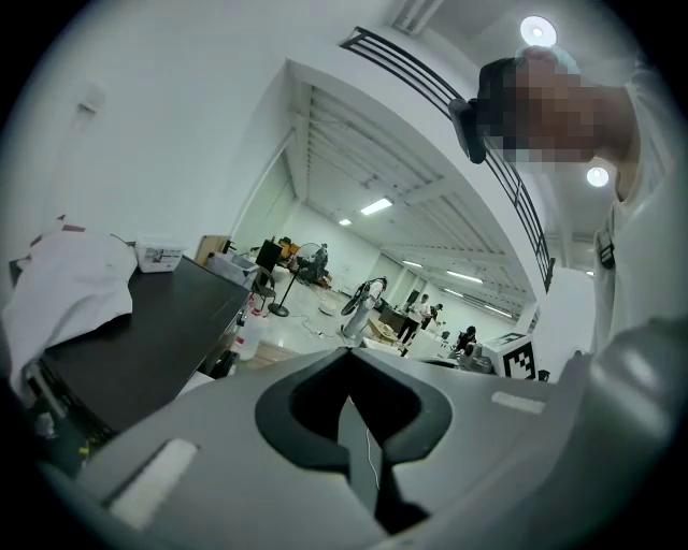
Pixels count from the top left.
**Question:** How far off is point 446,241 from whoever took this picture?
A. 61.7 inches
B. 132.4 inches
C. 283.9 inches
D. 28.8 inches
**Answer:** B.

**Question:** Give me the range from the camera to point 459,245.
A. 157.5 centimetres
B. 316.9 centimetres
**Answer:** B.

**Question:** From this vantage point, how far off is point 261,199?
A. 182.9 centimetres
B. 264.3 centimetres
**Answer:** B.

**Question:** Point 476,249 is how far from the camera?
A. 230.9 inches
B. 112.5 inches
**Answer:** B.

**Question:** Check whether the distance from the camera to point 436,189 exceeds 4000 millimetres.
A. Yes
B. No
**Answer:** B.

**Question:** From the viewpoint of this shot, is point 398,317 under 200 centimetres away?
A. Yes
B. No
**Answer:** B.

